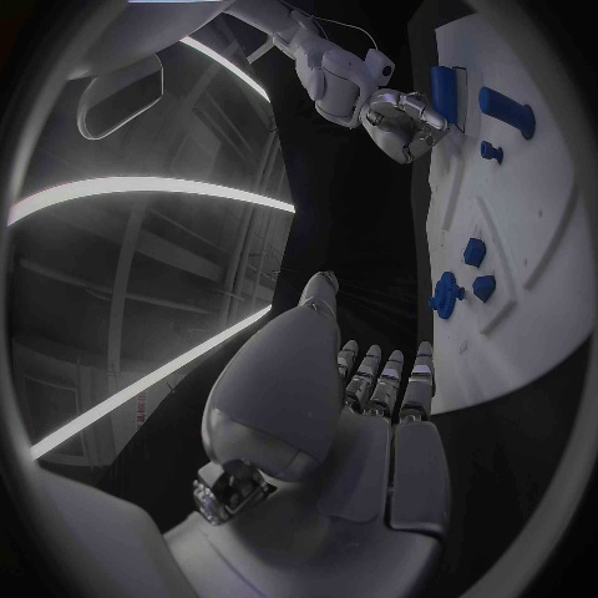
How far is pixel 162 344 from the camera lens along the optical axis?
1946 millimetres

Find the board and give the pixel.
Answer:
(523, 313)

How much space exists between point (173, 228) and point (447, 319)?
2.635m

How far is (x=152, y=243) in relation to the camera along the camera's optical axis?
1.518 meters

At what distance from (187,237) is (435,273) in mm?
2620

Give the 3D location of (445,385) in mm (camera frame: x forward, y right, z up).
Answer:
(169, 195, -94)

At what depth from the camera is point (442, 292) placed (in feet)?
0.629

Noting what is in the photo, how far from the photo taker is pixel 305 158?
4.499 feet

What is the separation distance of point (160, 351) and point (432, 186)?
9.742ft

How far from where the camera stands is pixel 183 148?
68.87 inches

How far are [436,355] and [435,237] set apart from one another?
0.632ft

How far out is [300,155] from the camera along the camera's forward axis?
4.510ft

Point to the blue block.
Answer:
(444,91)

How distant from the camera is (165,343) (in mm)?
1970

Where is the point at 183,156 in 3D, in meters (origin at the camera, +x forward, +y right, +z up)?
(1.788, -1.720, 1.667)

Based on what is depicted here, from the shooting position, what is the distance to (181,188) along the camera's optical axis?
1.209 metres
